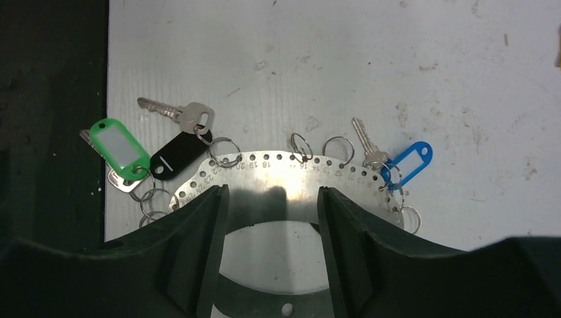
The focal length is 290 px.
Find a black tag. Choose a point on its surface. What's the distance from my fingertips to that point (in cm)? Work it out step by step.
Where the fingertips would meet: pixel (272, 194), depth ≈ 14.9 cm
Black tag: pixel (180, 152), depth ≈ 19.7 cm
Forward = object depth − fingertip depth = 19.7 − 14.9 = 4.8 cm
Right of the fingertips ≈ -6.4 cm
Down from the fingertips ≈ -2.2 cm
Total distance = √(forward² + right² + down²) = √(4.8² + (-6.4)² + (-2.2)²) = 8.3 cm
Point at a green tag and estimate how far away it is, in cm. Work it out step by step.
Position in the image: (122, 150)
Edge pixels: (97, 122), (144, 177)
Span in pixels = √((144 − 97)² + (177 − 122)²) = 72 px
Real span ≈ 4.9 cm
Depth = focal length × real span / span in pixels = 290 × 4.9 / 72 = 19.7 cm
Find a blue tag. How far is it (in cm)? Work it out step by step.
Position in the image: (413, 159)
Edge pixels: (385, 180), (431, 149)
Span in pixels = √((431 − 385)² + (180 − 149)²) = 55 px
Real span ≈ 4.5 cm
Depth = focal length × real span / span in pixels = 290 × 4.5 / 55 = 23.7 cm
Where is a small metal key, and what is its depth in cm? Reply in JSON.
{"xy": [376, 157], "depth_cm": 22.8}
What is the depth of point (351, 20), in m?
0.240
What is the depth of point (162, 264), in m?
0.067
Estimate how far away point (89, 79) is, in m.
0.194
